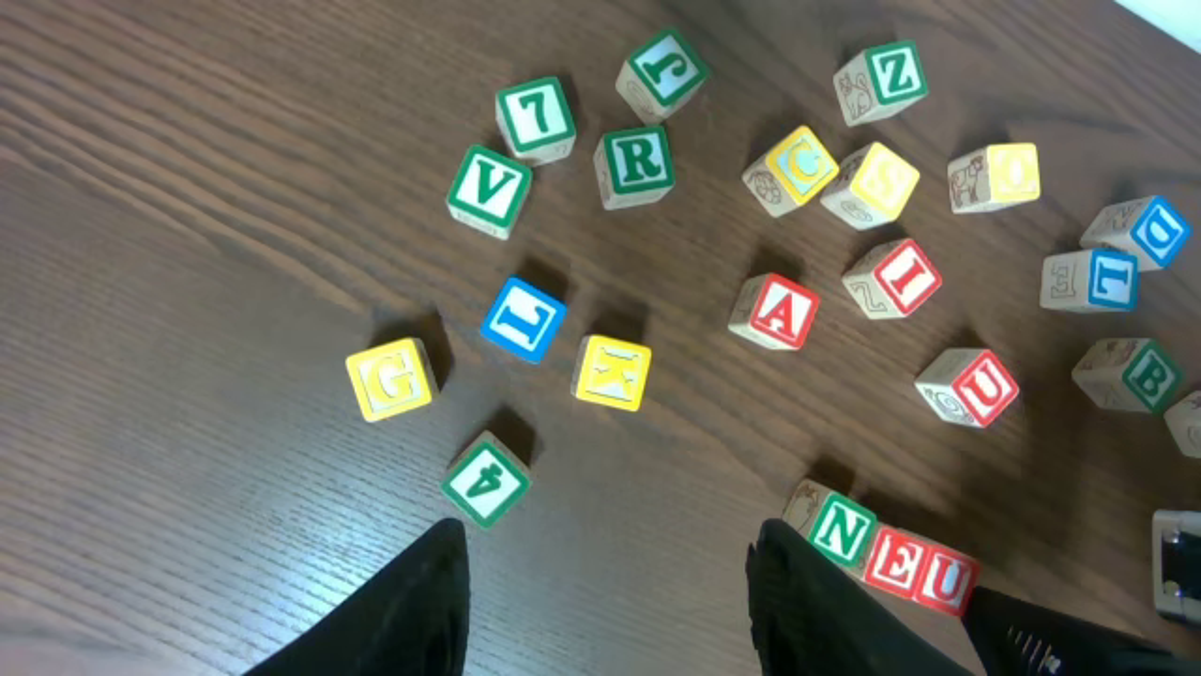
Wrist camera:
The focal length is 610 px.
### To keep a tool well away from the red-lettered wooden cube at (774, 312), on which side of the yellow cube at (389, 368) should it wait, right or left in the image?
left

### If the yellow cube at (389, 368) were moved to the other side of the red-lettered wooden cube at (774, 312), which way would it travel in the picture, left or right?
right

